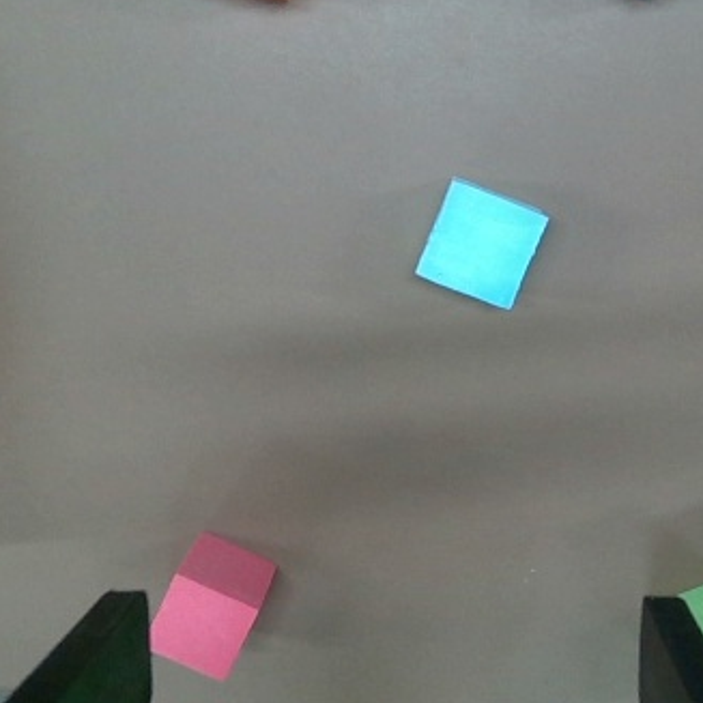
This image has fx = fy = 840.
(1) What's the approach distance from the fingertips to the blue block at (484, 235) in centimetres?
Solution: Around 33.1 cm forward.
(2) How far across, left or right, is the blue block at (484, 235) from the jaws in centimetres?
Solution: Estimate: 2.9 cm right.
